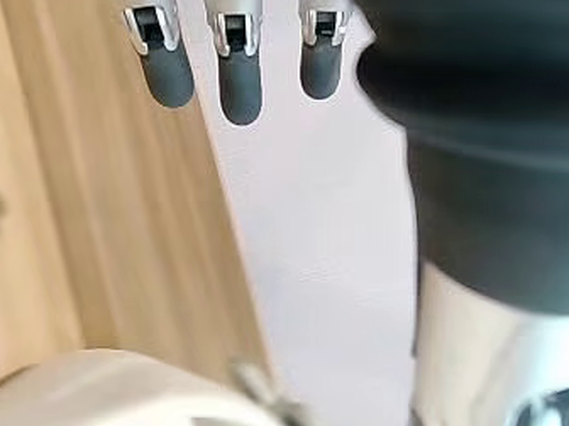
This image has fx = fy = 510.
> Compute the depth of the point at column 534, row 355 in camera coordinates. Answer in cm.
Depth: 7.3 centimetres.
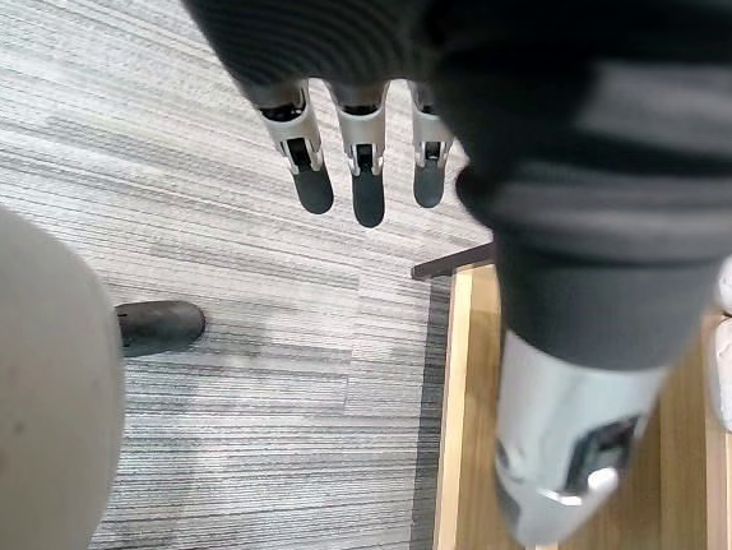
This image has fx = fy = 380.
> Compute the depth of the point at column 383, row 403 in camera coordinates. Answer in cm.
Depth: 63.3 centimetres.
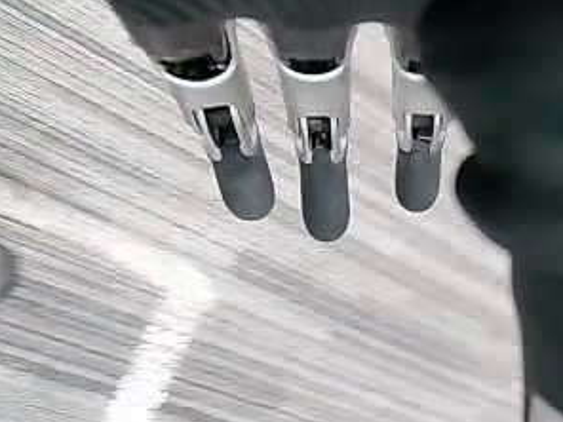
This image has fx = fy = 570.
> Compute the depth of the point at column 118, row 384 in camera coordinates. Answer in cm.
Depth: 53.4 centimetres.
